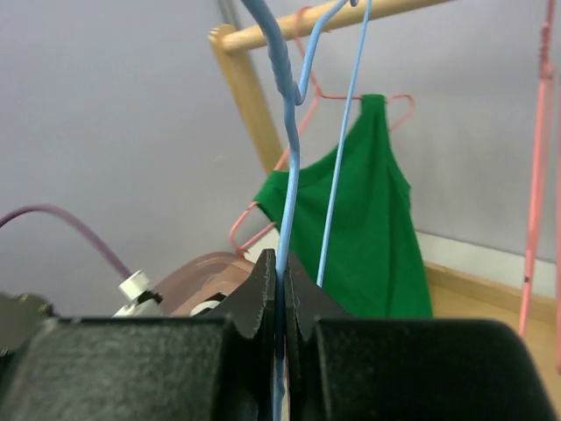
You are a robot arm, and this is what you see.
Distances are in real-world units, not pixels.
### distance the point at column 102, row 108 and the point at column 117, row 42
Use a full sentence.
distance from the point at column 102, row 108 to the point at column 117, row 42 is roughly 5.7 inches

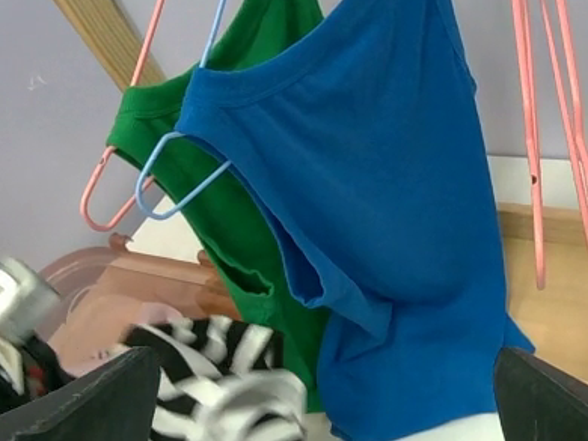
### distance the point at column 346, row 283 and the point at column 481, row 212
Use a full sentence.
distance from the point at column 346, row 283 to the point at column 481, row 212 is roughly 7.5 inches

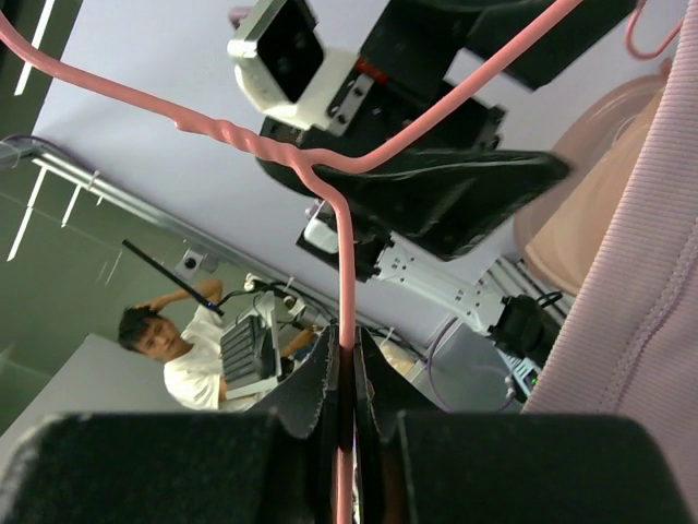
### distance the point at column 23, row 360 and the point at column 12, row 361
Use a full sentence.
distance from the point at column 23, row 360 to the point at column 12, row 361 is roughly 2.8 inches

